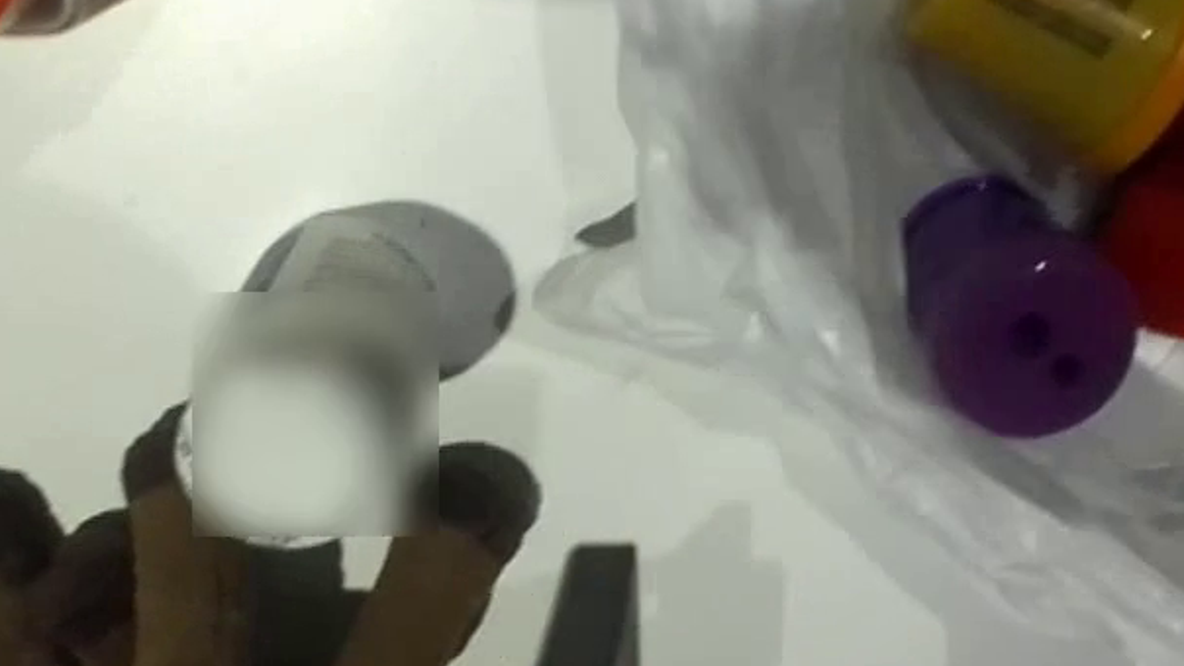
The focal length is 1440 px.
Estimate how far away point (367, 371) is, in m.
0.281
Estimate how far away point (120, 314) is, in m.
0.348
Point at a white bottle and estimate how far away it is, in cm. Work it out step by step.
Position in the image: (310, 412)
Edges: (197, 369), (433, 389)
Span in the image = sqrt((433 - 197)**2 + (389 - 369)**2) = 237 px
Actual span ~ 4.7 cm
Distance from the camera = focal length * actual span / span in the image = 1440 * 4.7 / 237 = 28.6 cm
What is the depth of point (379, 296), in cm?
30.3
